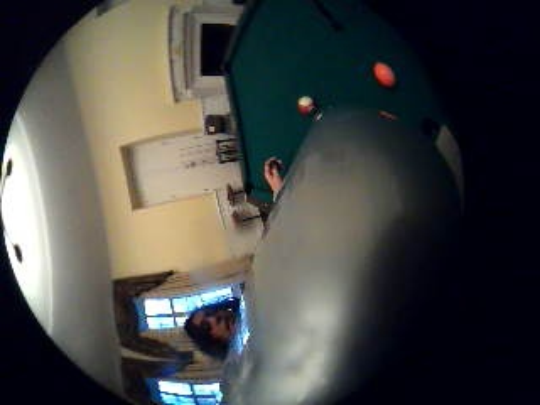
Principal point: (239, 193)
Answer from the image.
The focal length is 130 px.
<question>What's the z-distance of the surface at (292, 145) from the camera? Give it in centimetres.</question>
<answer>roughly 50.6 cm</answer>
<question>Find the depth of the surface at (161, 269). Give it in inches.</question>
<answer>roughly 86.9 in</answer>
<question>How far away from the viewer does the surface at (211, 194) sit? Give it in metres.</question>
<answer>roughly 2.946 m</answer>
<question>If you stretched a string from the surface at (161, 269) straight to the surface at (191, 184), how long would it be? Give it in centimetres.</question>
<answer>roughly 200.7 cm</answer>
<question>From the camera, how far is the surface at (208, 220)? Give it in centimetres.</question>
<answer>roughly 277.3 cm</answer>
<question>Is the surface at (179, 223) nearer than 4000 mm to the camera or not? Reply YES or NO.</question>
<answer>YES</answer>
